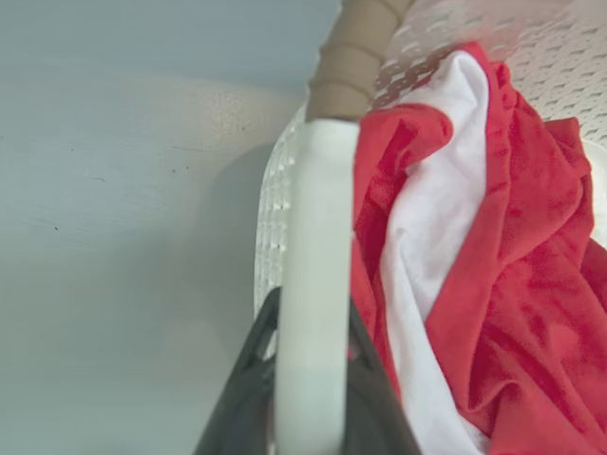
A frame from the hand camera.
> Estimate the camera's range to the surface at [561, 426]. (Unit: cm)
approximately 13.4 cm
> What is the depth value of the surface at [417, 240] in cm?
approximately 14.5 cm
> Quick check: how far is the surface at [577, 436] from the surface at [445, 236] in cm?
approximately 7.5 cm
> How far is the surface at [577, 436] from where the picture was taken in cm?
approximately 13.6 cm
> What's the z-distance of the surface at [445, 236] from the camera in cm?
approximately 14.9 cm
